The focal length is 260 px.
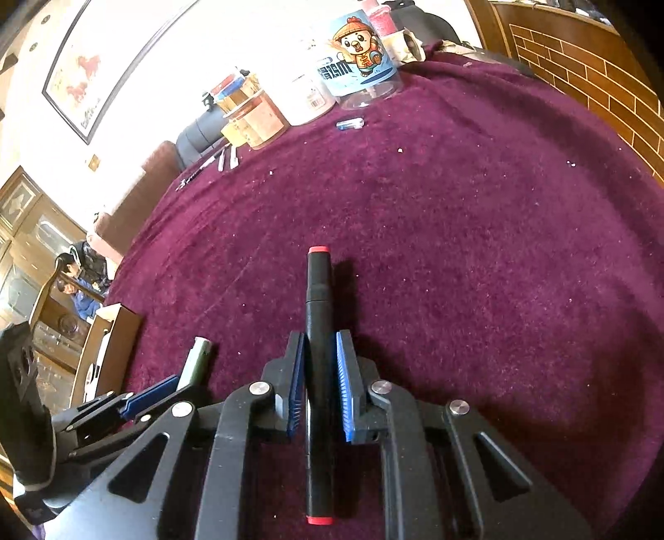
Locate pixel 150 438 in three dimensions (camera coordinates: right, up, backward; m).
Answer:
(-0.046, -0.045, -0.048)

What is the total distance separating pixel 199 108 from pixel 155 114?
387mm

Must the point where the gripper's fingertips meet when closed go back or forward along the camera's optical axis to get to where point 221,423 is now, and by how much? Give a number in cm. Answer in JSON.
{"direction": "back", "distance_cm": 7.2}

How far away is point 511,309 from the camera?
0.297ft

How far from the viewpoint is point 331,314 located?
12.4cm

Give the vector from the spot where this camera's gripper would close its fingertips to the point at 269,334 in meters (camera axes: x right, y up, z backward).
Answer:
(-0.032, -0.002, -0.028)

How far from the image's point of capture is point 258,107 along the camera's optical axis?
1.059 feet

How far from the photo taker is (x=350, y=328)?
0.131 m

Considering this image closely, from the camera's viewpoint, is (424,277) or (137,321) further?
(137,321)

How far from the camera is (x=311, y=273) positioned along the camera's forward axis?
14.0cm

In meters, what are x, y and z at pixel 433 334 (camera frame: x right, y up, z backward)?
(0.052, -0.028, -0.107)

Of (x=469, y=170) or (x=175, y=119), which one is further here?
(x=175, y=119)

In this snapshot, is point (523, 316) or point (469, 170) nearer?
point (523, 316)

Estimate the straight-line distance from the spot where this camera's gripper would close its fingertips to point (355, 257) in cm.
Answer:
5.7

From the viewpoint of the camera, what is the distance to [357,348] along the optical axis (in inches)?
4.82

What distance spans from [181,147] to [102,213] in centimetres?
68.7

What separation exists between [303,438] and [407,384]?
0.188ft

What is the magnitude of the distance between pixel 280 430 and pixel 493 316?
0.098m

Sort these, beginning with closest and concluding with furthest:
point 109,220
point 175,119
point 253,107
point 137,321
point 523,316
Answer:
point 523,316 < point 137,321 < point 253,107 < point 109,220 < point 175,119

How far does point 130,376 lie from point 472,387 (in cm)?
33.2

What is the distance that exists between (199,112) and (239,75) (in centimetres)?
151.5

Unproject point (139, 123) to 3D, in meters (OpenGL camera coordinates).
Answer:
(-1.381, 1.155, -1.356)

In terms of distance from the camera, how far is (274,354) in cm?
14.6

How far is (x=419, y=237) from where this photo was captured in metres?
0.137

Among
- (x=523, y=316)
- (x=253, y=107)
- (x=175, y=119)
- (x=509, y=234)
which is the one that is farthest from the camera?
(x=175, y=119)

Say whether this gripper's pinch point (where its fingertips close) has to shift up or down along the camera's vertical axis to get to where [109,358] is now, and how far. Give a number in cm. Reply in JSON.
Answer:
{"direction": "down", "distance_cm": 6.8}

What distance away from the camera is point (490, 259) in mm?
108
